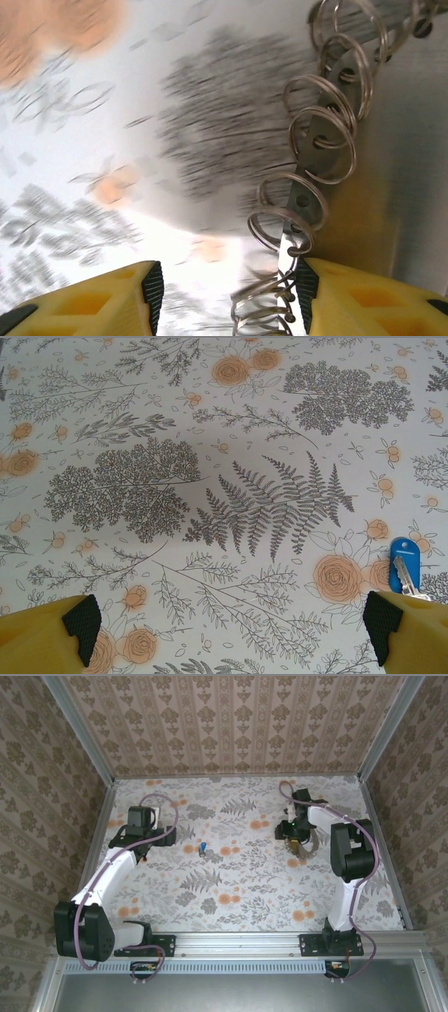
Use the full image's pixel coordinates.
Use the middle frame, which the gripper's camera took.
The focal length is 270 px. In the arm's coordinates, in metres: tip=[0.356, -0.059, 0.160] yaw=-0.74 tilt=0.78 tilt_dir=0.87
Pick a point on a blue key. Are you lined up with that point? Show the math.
Blue key: at (404, 557)
Where the gripper would land if lowered vertically: (238, 602)
Offset right in the picture ≈ 0.142 m
Offset up in the picture ≈ 0.033 m
Picture right, in the arm's axes = (cos(yaw), sin(yaw)) = (cos(-0.74), sin(-0.74)) = (0.738, -0.674)
Picture up, in the arm's axes = (-sin(yaw), cos(yaw)) = (0.674, 0.738)
Move = offset right × picture right + offset up × picture up = 0.142 × (0.738, -0.674) + 0.033 × (0.674, 0.738) = (0.127, -0.071) m
New position = tip + move = (0.356, -0.059) + (0.127, -0.071) = (0.483, -0.130) m
Distance to move = √(0.127² + (-0.071)²) = 0.145 m
Lined up (within 0.02 m)? 0.145 ≥ 0.02, so no
